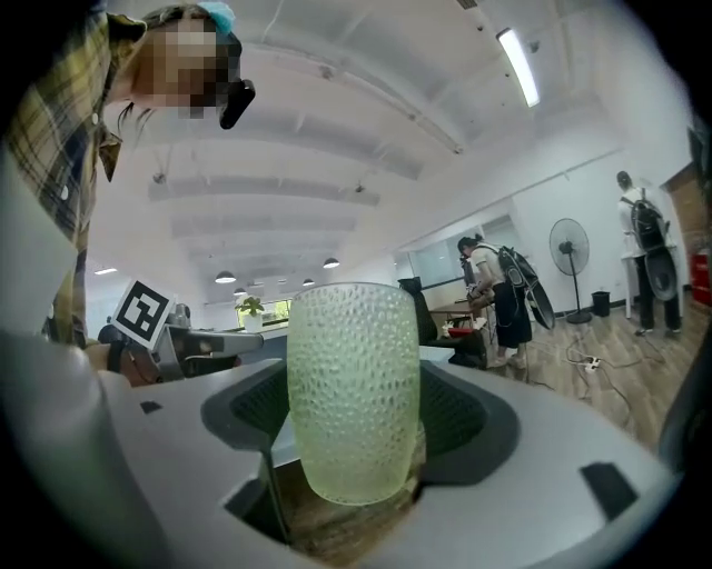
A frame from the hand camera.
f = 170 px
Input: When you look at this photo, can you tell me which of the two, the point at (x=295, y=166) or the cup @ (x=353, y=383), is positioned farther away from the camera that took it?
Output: point at (x=295, y=166)
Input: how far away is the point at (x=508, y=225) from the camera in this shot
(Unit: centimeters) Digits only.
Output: 252.4
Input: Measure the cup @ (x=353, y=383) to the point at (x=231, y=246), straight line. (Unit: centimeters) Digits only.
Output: 548.3
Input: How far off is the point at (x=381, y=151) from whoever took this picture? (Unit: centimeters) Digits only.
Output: 267.5
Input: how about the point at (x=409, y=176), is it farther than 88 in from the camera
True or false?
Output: True.
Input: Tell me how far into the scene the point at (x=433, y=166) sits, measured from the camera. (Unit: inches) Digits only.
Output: 121.0
